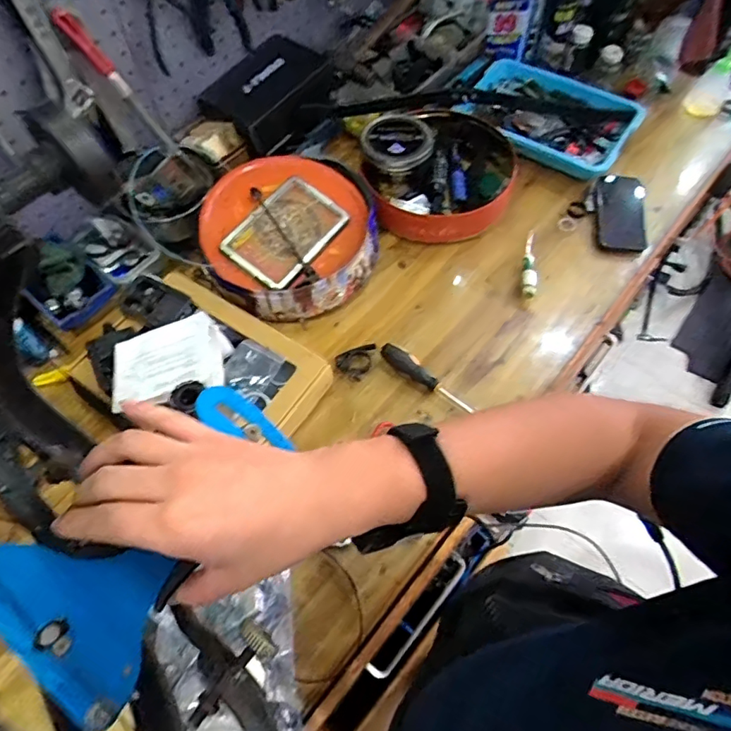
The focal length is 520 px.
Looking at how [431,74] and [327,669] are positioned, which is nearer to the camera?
[327,669]

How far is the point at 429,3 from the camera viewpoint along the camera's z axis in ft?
3.631

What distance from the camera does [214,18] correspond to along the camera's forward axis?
850 mm

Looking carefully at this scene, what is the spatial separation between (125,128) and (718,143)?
1300 mm

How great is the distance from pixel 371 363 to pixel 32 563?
56.1cm

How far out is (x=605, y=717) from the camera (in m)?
0.252

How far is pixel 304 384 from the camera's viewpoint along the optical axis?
783 millimetres

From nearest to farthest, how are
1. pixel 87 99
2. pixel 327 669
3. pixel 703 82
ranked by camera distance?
pixel 327 669
pixel 87 99
pixel 703 82

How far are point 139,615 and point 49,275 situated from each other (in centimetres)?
72.3

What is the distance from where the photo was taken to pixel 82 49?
698 mm

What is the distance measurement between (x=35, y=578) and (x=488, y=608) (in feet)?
1.080

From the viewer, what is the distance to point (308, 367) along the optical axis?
30.42 inches

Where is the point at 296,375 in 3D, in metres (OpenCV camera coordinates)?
(-0.102, 0.015, 0.779)

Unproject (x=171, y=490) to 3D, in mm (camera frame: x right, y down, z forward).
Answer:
(-104, 67, 280)

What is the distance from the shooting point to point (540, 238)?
37.15 inches

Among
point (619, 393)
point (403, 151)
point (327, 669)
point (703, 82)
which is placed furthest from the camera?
point (619, 393)

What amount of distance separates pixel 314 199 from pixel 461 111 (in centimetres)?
38.3

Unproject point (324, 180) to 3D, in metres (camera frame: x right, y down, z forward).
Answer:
(-0.071, -0.317, 0.899)

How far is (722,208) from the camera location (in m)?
1.845

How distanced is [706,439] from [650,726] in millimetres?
166

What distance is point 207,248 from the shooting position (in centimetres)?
81.5

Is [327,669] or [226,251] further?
[226,251]

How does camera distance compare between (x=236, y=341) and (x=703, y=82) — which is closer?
(x=236, y=341)
